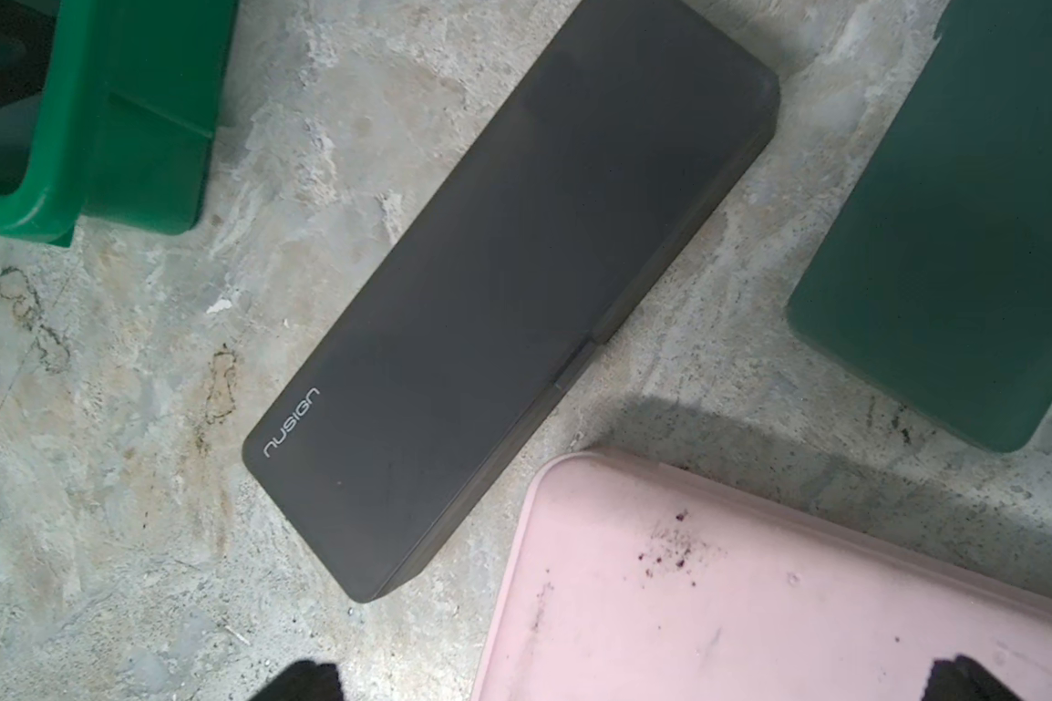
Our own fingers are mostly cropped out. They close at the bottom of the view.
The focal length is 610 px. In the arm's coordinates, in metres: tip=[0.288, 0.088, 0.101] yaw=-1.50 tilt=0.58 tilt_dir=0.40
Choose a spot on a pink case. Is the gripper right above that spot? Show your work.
Pink case: at (718, 641)
Where the gripper would land: (669, 573)
Error right in the image ≈ 0.013 m
Error up in the image ≈ -0.016 m
Image right, in the arm's axes = (cos(yaw), sin(yaw)) = (cos(-1.50), sin(-1.50)) = (0.071, -0.997)
Image up, in the arm's axes = (-sin(yaw), cos(yaw)) = (0.997, 0.071)
Move = error right × image right + error up × image up = 0.013 × (0.071, -0.997) + (-0.016) × (0.997, 0.071) = (-0.015, -0.014) m
New position = tip + move = (0.288, 0.088) + (-0.015, -0.014) = (0.273, 0.074) m
Length of the move = √((-0.015)² + (-0.014)²) = 0.021 m
Lined up (within 0.02 m)? 0.021 ≥ 0.02, so no
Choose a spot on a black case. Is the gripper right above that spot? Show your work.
Black case: at (634, 125)
Where the gripper would land: (669, 573)
Error right in the image ≈ -0.013 m
Error up in the image ≈ 0.120 m
Image right, in the arm's axes = (cos(yaw), sin(yaw)) = (cos(-1.50), sin(-1.50)) = (0.071, -0.997)
Image up, in the arm's axes = (-sin(yaw), cos(yaw)) = (0.997, 0.071)
Move = error right × image right + error up × image up = -0.013 × (0.071, -0.997) + 0.120 × (0.997, 0.071) = (0.119, 0.021) m
New position = tip + move = (0.288, 0.088) + (0.119, 0.021) = (0.407, 0.109) m
Length of the move = √(0.119² + 0.021²) = 0.121 m
Lined up (within 0.02 m)? 0.121 ≥ 0.02, so no
